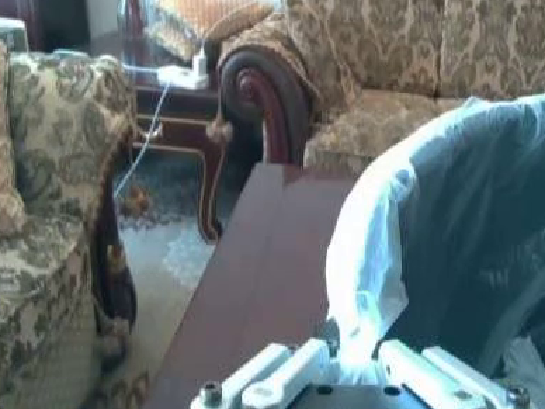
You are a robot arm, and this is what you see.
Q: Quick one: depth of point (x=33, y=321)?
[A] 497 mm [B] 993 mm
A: [B] 993 mm
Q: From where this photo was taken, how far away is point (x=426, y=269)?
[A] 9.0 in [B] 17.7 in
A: [A] 9.0 in
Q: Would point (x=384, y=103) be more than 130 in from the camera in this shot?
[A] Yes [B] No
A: [B] No
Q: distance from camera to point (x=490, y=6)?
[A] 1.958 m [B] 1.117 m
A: [A] 1.958 m
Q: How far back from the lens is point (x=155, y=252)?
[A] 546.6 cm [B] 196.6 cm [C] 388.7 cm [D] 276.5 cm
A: [B] 196.6 cm
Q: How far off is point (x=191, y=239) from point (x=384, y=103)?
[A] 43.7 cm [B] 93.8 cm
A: [B] 93.8 cm
